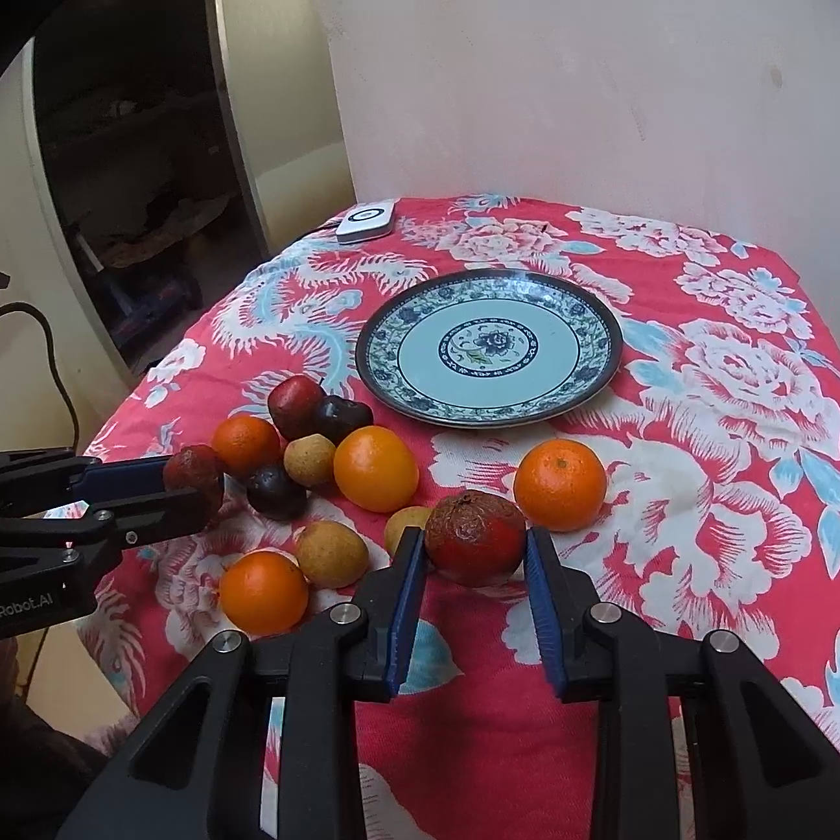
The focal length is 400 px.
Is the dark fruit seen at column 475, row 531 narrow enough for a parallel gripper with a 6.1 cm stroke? Yes
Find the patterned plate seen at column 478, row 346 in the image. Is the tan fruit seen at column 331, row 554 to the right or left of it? Left
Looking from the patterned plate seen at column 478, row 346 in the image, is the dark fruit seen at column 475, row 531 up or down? Down
